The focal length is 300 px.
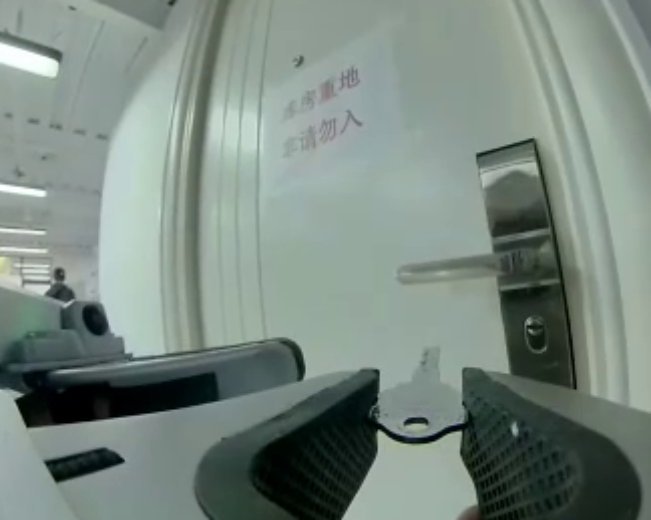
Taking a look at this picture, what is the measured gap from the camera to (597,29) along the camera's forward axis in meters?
0.170

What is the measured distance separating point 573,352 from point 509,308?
0.082 m

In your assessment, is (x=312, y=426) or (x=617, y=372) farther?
(x=617, y=372)

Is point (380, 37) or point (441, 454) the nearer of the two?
point (441, 454)

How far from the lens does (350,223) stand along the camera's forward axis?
442mm

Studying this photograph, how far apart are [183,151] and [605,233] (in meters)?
0.935

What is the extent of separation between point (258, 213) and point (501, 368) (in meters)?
0.493

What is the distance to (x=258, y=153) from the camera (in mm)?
614

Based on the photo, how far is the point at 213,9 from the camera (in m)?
0.855

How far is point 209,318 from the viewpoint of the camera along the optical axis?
0.727 m

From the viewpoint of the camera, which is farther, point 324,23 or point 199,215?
point 199,215

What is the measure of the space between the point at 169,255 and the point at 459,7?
839 millimetres

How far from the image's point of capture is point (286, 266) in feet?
1.763

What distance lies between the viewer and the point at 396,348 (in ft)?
1.266

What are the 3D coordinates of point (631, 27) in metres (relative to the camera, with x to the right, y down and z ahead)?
(0.283, -0.226, 0.143)

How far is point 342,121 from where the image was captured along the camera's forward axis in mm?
460

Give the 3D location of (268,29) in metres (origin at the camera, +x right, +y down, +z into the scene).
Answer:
(-0.173, -0.562, 0.649)

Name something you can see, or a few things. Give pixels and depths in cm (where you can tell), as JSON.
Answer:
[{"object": "small silver key", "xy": [418, 402]}, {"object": "keyhole", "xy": [539, 338], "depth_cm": 25.6}]
